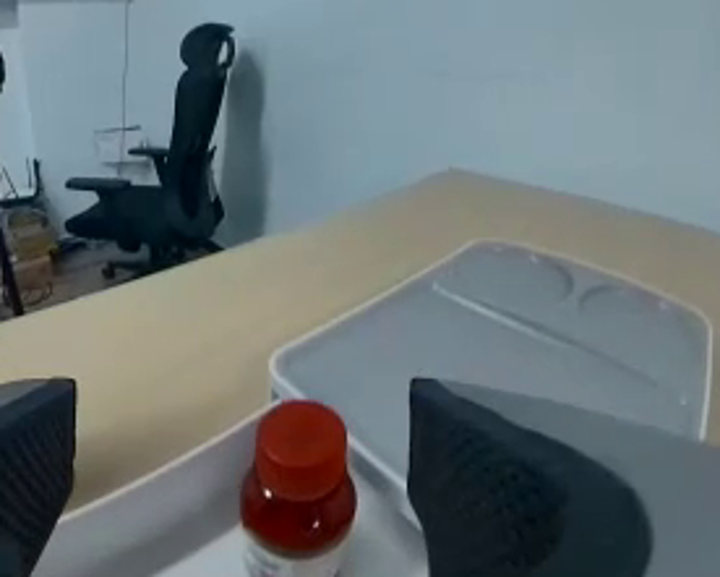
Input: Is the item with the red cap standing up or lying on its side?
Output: Standing up
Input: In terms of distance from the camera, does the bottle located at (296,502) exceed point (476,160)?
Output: No.
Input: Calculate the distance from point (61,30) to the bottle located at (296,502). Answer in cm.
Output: ~232.6 cm.
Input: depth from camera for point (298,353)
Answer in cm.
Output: ~22.8 cm.
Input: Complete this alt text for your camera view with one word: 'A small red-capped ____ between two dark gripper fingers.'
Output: Bottle
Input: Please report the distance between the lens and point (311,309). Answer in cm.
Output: ~40.5 cm.
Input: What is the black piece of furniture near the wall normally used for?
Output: Sitting on
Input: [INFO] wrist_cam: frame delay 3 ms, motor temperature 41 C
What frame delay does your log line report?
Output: The log line reports a frame delay of 3 ms.
